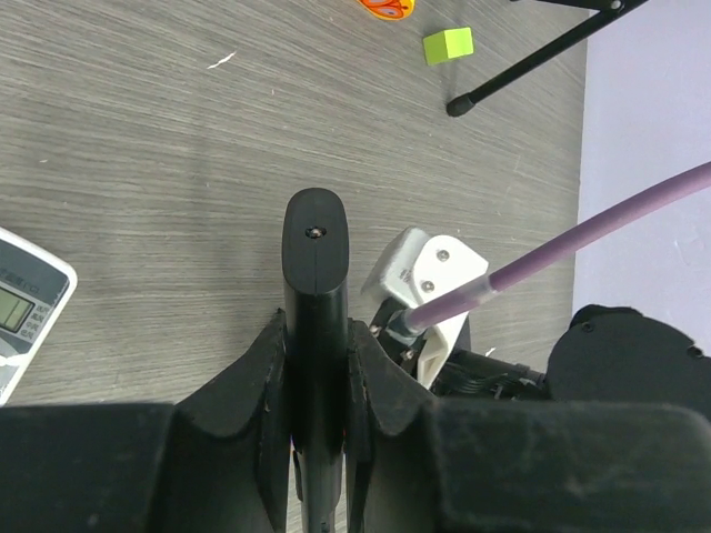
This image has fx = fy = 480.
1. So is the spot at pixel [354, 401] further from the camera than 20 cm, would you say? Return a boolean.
false
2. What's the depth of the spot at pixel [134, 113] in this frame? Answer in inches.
About 10.1 in.
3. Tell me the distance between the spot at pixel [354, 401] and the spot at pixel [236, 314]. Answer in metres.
About 0.243 m apart.
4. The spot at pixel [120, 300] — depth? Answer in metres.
Approximately 0.256 m.
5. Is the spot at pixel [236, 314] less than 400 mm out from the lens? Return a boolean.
true
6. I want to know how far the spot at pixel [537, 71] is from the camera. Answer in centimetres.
Roughly 65.4 cm from the viewpoint.
